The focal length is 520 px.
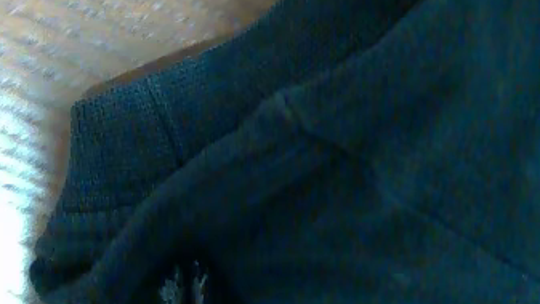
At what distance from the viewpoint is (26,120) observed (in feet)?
0.295

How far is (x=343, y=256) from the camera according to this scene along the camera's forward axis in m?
0.105

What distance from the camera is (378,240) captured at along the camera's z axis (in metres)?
0.106

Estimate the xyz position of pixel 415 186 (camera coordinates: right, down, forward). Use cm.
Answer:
(2.7, 0.6, 10.5)

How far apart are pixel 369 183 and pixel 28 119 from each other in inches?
2.55

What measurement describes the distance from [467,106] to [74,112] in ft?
0.242

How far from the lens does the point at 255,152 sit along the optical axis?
9.7 centimetres

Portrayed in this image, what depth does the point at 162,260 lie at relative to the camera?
0.096m

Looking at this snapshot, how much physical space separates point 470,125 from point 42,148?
0.081 meters

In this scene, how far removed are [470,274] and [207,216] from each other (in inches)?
2.08

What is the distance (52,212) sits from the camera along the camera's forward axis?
0.094 meters

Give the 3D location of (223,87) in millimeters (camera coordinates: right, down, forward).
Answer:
(-9, -12, 95)

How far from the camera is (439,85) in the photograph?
103mm

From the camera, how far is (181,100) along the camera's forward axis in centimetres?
9.4

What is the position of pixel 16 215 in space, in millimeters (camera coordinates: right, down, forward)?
(-47, 12, 92)

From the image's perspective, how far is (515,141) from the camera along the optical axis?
10.8 centimetres

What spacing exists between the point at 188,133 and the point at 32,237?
3.5 centimetres
